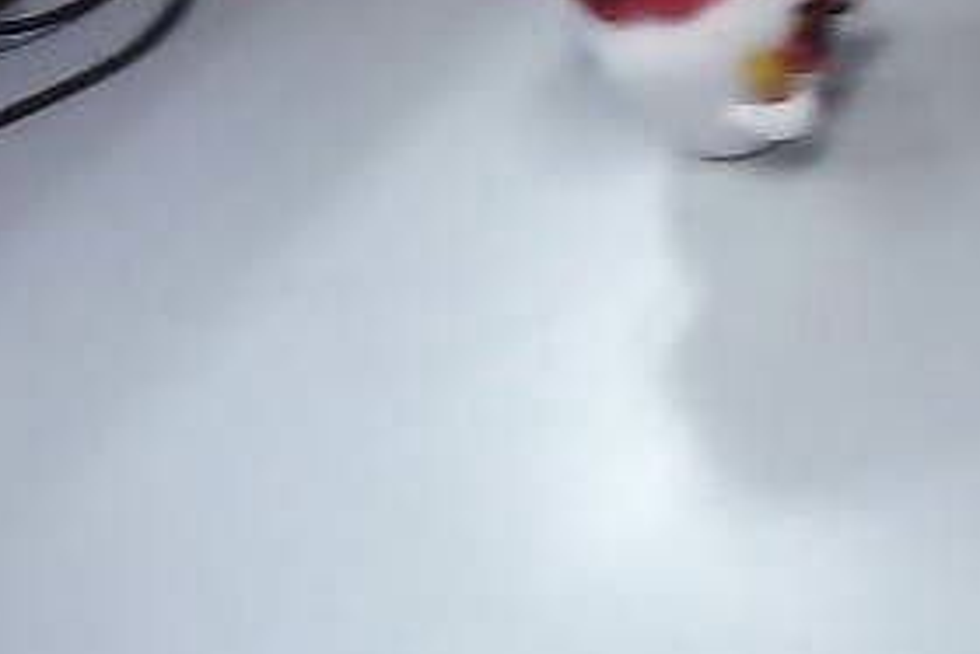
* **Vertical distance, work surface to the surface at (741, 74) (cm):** 2.7
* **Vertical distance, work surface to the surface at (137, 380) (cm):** 0.0
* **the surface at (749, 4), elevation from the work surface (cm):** 3.8
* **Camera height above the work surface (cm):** 19.5
